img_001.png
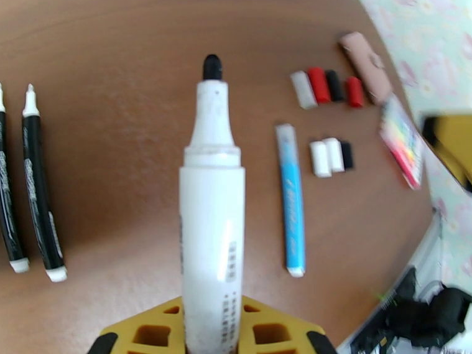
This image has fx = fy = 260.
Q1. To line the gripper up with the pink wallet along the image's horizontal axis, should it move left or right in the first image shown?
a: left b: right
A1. b

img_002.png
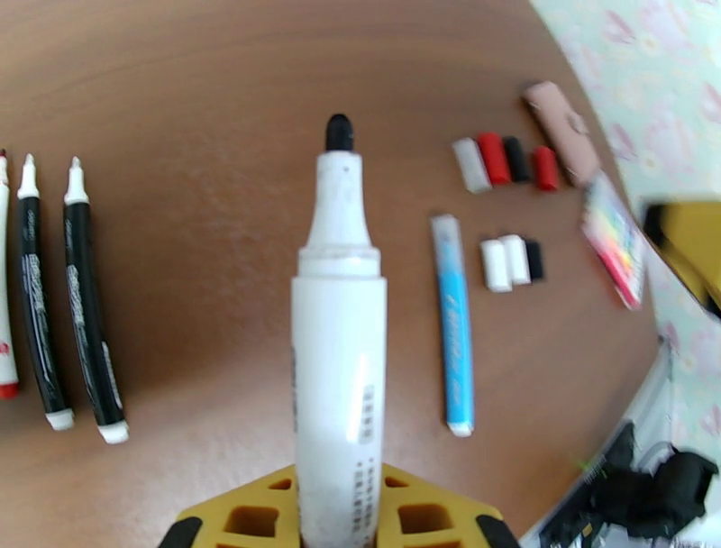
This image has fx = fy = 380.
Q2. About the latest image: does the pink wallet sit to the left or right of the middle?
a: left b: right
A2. b

